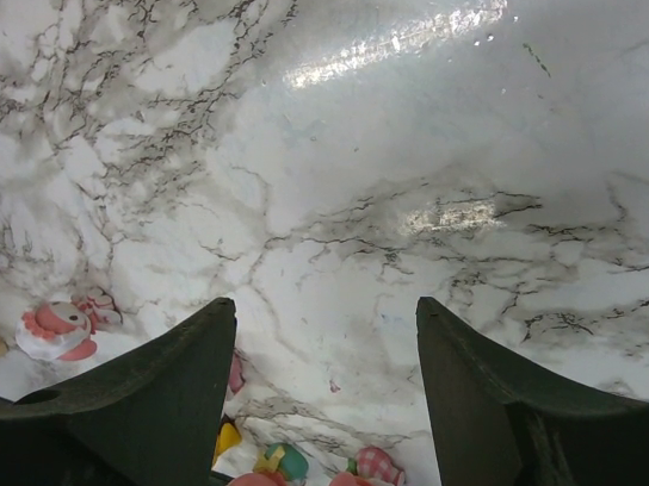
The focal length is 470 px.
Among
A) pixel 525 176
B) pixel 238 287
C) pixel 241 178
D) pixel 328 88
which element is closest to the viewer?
pixel 525 176

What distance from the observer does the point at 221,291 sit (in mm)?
282

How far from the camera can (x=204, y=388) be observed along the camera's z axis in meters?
0.114

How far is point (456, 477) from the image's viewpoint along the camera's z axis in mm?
97

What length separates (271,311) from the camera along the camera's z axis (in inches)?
10.43

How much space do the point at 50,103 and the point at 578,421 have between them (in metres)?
0.338

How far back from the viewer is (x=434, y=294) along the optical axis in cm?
20.3

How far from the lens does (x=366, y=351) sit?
0.238 metres

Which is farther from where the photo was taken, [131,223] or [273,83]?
[131,223]

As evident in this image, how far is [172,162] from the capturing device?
0.260 meters

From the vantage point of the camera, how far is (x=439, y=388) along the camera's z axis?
111 millimetres

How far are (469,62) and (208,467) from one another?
0.486 feet

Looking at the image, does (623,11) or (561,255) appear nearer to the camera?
(623,11)

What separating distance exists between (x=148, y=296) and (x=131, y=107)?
0.131 m

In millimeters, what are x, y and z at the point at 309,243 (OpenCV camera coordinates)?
(-7, 0, 230)

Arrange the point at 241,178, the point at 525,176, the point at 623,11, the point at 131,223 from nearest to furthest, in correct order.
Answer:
the point at 623,11
the point at 525,176
the point at 241,178
the point at 131,223

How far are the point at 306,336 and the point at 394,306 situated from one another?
63mm

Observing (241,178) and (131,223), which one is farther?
(131,223)

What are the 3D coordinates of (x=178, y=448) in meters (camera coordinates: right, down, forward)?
(-0.030, 0.043, 0.097)

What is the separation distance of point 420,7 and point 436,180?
0.062 meters

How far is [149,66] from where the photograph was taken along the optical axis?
24.0cm

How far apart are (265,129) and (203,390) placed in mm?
135

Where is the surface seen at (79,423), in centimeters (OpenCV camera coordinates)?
(-3.2, 2.4, 6.2)
